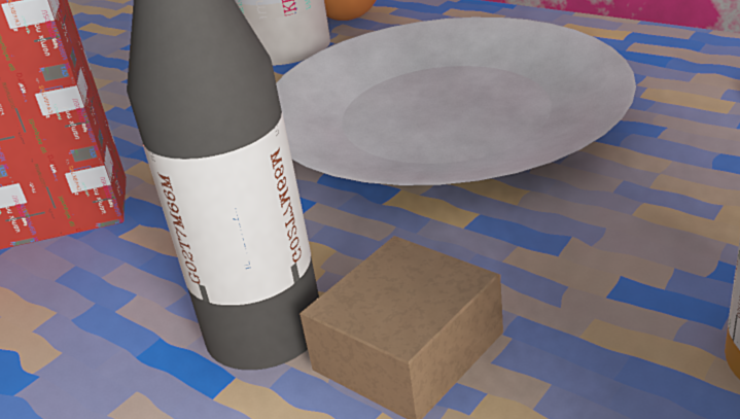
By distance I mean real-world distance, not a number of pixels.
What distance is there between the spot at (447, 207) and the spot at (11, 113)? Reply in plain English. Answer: Straight-line distance, the spot at (447, 207) to the spot at (11, 113): 9.9 in.
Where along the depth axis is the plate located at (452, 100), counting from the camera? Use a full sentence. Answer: The scene depth at the plate located at (452, 100) is 23.6 in.
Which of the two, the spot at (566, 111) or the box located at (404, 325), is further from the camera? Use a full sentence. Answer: Of the spot at (566, 111) and the box located at (404, 325), the camera is farther from the spot at (566, 111).
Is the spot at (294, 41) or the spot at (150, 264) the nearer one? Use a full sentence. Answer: Comparing how far the spot at (294, 41) and the spot at (150, 264) are from the camera, the nearer is the spot at (150, 264).
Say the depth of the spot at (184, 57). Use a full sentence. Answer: As far as I can tell, the spot at (184, 57) is 12.6 in from the camera.
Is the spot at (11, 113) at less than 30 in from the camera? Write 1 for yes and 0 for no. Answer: 1
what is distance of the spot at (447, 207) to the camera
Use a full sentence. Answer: The spot at (447, 207) appears at a camera distance of 19.5 in.
